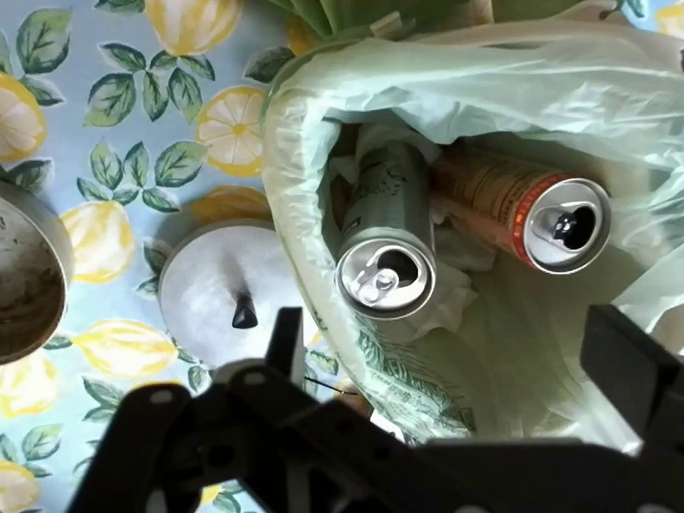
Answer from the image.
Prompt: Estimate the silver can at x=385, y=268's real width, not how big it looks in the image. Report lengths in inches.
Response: 2.0 inches

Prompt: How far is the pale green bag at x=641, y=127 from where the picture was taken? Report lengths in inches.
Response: 8.8 inches

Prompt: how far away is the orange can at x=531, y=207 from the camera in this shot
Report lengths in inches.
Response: 10.8 inches

